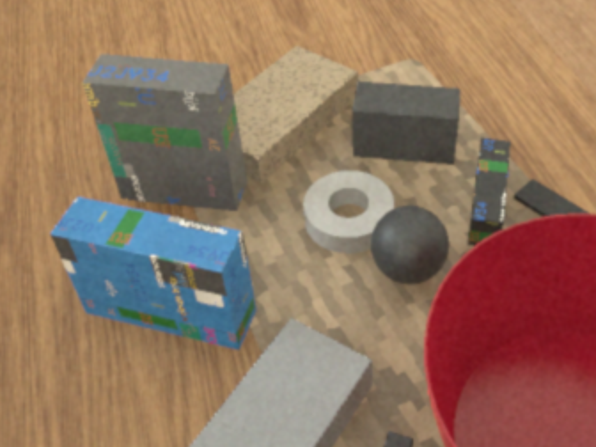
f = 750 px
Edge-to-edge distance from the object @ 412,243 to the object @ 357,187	0.5 cm
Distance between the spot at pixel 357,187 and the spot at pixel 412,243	9.8 cm
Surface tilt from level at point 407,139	90 degrees
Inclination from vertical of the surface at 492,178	90 degrees
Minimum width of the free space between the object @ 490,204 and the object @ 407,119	1.9 cm
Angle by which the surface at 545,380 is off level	0 degrees
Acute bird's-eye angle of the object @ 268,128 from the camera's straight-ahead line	43 degrees
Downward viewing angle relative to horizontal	49 degrees
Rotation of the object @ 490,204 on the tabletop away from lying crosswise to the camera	75 degrees
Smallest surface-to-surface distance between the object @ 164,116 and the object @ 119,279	7.6 cm
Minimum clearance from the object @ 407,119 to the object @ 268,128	2.5 cm
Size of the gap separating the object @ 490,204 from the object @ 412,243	2.3 cm
